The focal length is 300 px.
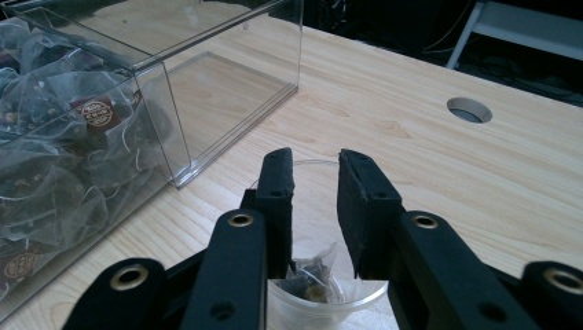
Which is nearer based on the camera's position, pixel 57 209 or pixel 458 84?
pixel 57 209

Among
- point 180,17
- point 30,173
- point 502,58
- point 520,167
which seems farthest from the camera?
point 502,58

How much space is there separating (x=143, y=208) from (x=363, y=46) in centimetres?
37.3

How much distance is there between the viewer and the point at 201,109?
0.229m

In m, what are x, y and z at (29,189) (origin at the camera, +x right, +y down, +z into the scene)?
(-0.138, 0.012, 0.157)

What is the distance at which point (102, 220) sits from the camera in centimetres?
20.4

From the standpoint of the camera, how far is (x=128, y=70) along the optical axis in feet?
0.559

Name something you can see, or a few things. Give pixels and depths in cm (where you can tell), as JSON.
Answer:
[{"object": "clear plastic cup", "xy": [323, 292]}, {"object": "bench", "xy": [442, 171], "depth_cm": 27.6}, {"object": "clear box", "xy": [157, 83]}, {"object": "tea bag", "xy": [312, 275]}]

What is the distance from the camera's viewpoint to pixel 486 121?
1.103 feet

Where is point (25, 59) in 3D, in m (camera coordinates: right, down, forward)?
(-0.175, -0.070, 0.195)

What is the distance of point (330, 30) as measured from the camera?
1811 millimetres

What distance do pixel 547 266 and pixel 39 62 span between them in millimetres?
270

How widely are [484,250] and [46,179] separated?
291mm

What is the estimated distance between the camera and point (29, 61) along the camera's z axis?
0.638 ft

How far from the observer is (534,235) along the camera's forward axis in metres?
0.233

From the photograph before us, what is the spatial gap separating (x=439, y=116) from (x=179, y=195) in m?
0.286

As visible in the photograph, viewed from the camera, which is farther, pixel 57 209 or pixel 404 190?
pixel 404 190

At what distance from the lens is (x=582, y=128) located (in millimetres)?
331
